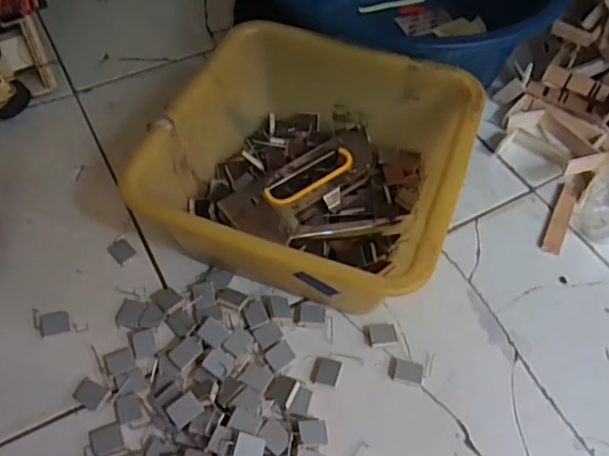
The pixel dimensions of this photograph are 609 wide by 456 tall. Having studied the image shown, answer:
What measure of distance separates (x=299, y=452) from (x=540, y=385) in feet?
0.725

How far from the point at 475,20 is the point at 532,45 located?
0.288 ft

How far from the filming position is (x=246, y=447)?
44.6 centimetres

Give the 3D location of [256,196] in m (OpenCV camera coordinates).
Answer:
(-0.046, -0.030, 0.546)

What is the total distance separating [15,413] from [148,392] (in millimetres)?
111

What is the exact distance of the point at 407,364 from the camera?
1.668 feet

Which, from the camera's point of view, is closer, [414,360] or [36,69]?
[414,360]

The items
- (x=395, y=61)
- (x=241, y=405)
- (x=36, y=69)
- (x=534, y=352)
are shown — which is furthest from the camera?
(x=36, y=69)

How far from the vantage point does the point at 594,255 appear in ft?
1.901

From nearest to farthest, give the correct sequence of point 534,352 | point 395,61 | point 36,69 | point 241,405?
point 241,405 → point 534,352 → point 395,61 → point 36,69

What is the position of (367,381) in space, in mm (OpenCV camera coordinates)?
(55, 133, 501)

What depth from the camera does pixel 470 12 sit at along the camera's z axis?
0.803 metres

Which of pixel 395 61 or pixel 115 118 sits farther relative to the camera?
pixel 115 118

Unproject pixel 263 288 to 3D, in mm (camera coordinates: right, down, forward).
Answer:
(-40, 58, 554)

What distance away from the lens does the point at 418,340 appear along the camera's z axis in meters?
0.526

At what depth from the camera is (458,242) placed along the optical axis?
1.936ft

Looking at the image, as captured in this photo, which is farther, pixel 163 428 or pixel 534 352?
pixel 534 352

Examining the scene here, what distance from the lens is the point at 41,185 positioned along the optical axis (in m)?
0.626

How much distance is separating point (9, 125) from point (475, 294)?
0.562m

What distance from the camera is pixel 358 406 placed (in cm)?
48.8

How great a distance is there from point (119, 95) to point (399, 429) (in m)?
0.515

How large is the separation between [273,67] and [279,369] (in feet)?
1.065

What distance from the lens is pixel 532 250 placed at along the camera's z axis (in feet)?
1.921
